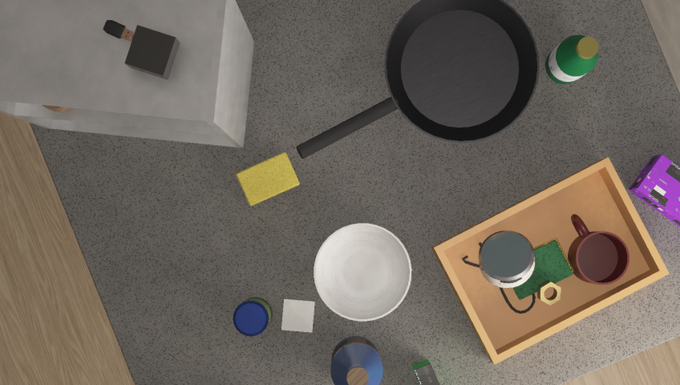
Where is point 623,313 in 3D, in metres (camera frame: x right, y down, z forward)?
(0.445, 0.189, 2.361)

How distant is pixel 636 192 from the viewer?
233.2 cm

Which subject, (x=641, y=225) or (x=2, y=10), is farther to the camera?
(x=641, y=225)

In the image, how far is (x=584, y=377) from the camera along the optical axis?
10.538 ft

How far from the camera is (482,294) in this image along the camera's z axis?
2.359m

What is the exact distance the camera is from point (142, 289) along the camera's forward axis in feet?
7.753

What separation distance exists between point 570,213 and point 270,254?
1.560 ft

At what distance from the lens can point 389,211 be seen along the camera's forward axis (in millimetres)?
2366

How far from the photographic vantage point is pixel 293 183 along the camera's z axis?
7.668ft

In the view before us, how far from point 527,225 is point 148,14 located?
0.801 metres

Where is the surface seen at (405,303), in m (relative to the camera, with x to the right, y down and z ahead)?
(0.103, 0.174, 2.362)

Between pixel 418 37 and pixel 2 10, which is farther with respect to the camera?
pixel 418 37

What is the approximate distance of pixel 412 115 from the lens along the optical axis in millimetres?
2342

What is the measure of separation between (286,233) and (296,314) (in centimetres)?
12.9

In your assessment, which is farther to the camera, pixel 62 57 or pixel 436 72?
pixel 436 72

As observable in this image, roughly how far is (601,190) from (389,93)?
1.201ft

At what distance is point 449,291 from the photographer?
2.362 meters
